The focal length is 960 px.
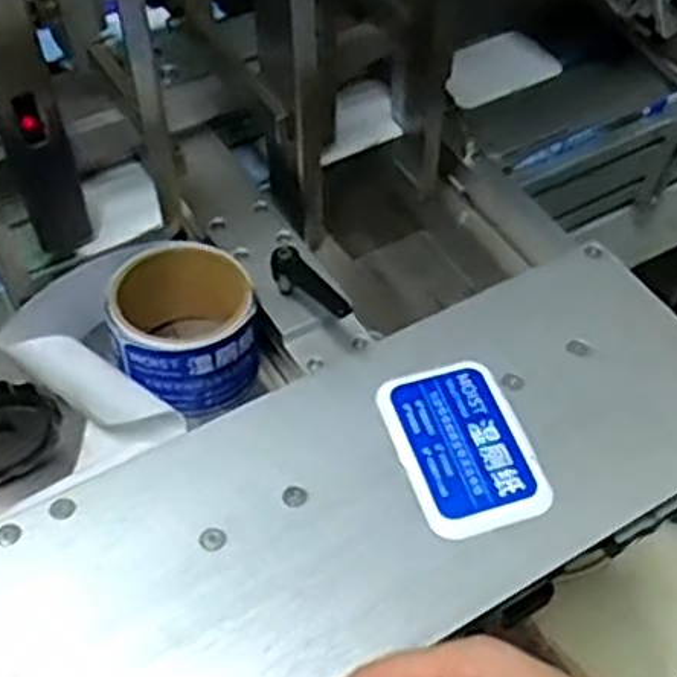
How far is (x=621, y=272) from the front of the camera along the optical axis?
2.039ft

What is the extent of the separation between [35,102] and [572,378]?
370 millimetres

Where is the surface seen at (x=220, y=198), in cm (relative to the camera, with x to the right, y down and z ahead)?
(-7.9, -9.4, 66.8)

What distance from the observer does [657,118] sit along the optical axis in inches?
31.59

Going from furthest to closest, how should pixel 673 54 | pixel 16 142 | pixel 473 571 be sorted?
pixel 673 54 > pixel 16 142 > pixel 473 571

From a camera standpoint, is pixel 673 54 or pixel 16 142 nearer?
pixel 16 142

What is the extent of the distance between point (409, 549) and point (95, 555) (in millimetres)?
165

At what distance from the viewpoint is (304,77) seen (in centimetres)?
60.2

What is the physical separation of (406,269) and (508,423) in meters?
0.176

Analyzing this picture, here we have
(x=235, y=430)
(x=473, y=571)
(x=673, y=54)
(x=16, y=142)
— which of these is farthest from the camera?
(x=673, y=54)

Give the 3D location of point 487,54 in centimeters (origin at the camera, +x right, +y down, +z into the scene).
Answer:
(13.0, -24.5, 84.9)

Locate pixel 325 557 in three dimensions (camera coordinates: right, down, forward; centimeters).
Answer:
(-0.7, 11.6, 50.2)

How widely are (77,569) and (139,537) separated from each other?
3.5 centimetres

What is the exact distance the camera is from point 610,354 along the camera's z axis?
1.925 feet

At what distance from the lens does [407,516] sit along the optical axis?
0.512m

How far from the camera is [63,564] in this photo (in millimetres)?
501

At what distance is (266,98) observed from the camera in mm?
633

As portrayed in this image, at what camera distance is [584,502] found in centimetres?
52.5

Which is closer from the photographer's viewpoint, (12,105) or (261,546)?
(261,546)

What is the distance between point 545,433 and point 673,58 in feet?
1.418

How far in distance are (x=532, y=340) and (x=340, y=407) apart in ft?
0.423

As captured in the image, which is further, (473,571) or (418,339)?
(418,339)

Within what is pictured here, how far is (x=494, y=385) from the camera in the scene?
56.7cm
